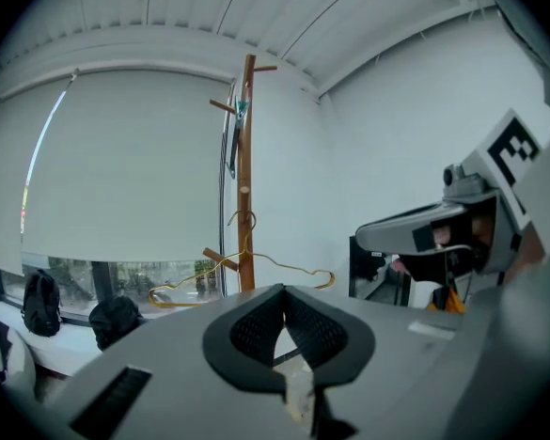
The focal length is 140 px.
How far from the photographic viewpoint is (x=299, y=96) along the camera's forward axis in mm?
1251

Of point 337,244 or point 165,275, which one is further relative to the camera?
point 337,244

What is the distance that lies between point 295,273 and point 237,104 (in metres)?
1.048

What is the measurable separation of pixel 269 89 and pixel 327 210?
1.280m

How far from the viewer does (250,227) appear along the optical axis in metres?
0.303

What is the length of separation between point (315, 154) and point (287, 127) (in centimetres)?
37.0

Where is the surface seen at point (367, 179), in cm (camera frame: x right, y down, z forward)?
(81.7, -36.0, 109.9)

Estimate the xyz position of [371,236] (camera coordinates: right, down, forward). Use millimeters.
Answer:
(86, 15, 112)

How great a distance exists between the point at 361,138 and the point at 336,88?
0.814m

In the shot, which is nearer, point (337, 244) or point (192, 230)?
point (192, 230)

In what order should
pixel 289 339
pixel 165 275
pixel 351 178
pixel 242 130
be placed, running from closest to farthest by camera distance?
pixel 242 130, pixel 165 275, pixel 289 339, pixel 351 178

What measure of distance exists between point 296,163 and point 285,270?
854 mm

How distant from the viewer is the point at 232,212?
0.821 meters

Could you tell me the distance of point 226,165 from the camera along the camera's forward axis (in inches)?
39.08

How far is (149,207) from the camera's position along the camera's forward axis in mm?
741

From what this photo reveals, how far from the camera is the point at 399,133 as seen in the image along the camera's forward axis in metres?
0.828

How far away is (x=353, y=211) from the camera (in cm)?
120.7

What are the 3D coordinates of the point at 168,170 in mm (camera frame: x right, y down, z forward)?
(-725, -331, 808)

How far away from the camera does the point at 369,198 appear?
1.088 meters

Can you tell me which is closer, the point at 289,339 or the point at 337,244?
the point at 289,339

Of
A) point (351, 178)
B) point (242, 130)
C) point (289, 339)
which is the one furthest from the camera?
point (351, 178)

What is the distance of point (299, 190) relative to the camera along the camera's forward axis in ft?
3.650

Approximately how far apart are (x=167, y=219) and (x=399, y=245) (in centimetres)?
106.4
